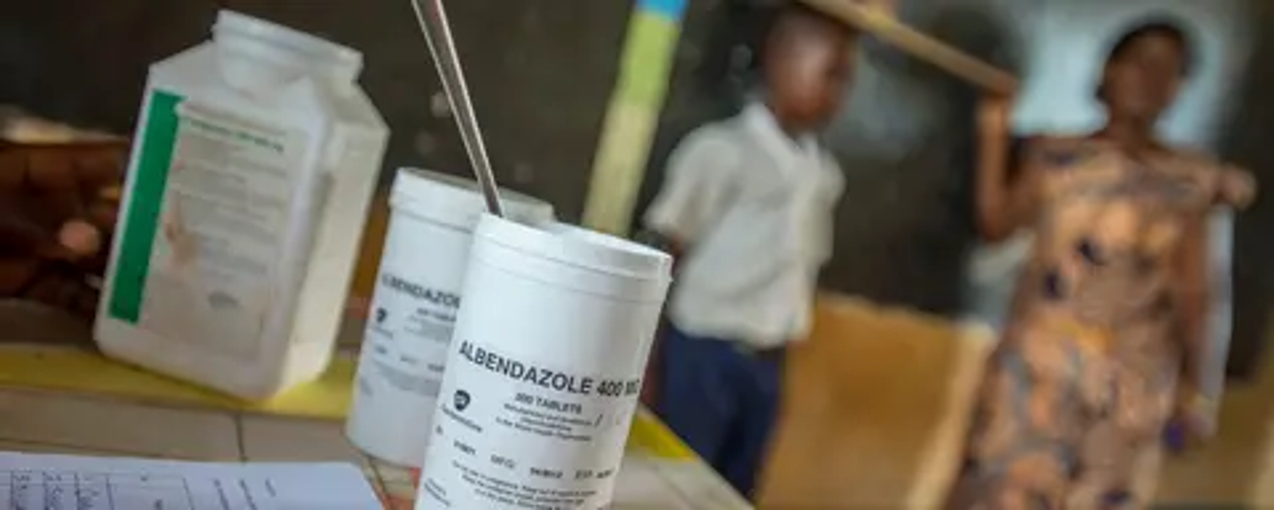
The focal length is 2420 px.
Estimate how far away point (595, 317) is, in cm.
96.4
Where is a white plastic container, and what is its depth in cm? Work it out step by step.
Pixel: (242, 211)
Opposite edges: (200, 383), (287, 30)
Apparent size = √((287 − 200)² + (383 − 30)²) = 364 px
Physical size ≈ 16.9 cm
Distance = focal length × physical size ÷ apparent size = 2420 × 16.9 ÷ 364 = 112.4 cm
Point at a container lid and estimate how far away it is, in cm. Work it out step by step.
Pixel: (579, 248)
Opposite edges: (479, 227), (670, 269)
Apparent size = √((670 − 479)² + (269 − 227)²) = 196 px
Physical size ≈ 7.8 cm
Distance = focal length × physical size ÷ apparent size = 2420 × 7.8 ÷ 196 = 96.3 cm
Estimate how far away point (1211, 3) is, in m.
1.616
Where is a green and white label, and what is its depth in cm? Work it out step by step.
Pixel: (205, 224)
Opposite edges: (189, 341), (218, 112)
Apparent size = √((218 − 189)² + (341 − 112)²) = 231 px
Physical size ≈ 10.7 cm
Distance = focal length × physical size ÷ apparent size = 2420 × 10.7 ÷ 231 = 112.1 cm
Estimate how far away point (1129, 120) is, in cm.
161.9
